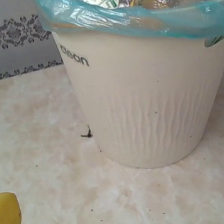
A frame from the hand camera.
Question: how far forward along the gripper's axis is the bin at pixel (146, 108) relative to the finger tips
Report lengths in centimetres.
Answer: 23.2 cm.

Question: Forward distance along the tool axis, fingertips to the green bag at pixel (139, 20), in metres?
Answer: 0.170 m.

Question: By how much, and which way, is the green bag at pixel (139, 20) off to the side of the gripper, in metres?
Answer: 0.011 m to the left.

